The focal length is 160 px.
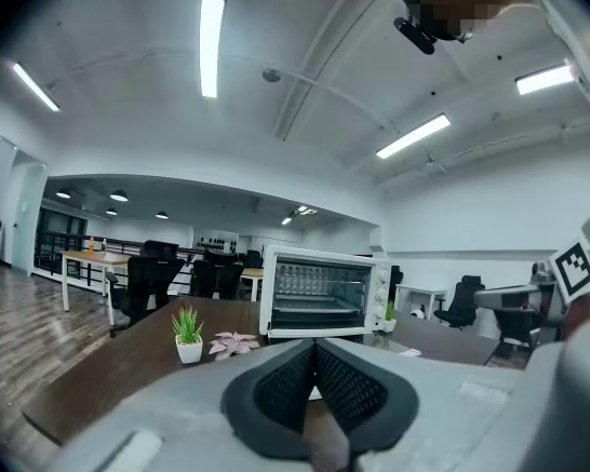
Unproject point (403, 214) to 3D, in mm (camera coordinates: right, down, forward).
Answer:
(2158, -473, 2874)

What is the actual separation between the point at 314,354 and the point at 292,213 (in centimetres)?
409.5

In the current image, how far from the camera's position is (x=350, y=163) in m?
2.90

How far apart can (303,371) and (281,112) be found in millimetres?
2789

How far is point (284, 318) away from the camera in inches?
18.06

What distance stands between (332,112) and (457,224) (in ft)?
8.48

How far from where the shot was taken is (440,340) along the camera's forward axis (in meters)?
0.36

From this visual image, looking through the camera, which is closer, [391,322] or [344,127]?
[391,322]

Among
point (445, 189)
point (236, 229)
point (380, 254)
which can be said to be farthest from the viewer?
point (236, 229)

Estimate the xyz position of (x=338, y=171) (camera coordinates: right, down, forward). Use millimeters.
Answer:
(827, -1266, 3000)

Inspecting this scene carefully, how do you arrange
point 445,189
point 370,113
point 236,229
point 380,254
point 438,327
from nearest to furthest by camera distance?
point 438,327 → point 370,113 → point 445,189 → point 380,254 → point 236,229

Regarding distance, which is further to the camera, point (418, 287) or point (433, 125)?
point (418, 287)

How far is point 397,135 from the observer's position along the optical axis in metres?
1.97

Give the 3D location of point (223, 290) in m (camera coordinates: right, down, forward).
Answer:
(-0.773, 0.563, 1.613)

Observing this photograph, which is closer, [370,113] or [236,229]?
[370,113]

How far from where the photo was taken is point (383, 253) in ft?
10.49

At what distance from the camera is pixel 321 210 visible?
295.2 centimetres

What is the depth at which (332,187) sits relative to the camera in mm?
2948

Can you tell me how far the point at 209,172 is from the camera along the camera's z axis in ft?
7.64

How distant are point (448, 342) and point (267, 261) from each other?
64.2 centimetres

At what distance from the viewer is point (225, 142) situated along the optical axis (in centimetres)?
238.8

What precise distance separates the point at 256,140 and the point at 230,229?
2.15 meters

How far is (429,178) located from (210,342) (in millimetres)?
3718
